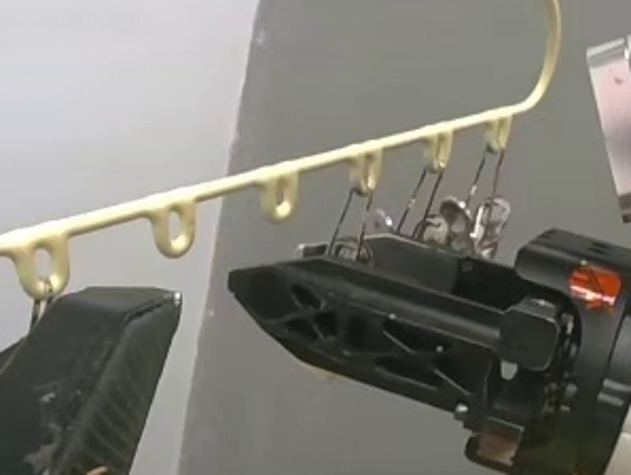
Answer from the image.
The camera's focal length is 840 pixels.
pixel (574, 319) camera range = 17.9 centimetres.
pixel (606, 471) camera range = 18.1 centimetres.
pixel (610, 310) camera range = 18.0 centimetres.
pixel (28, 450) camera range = 6.5 centimetres.
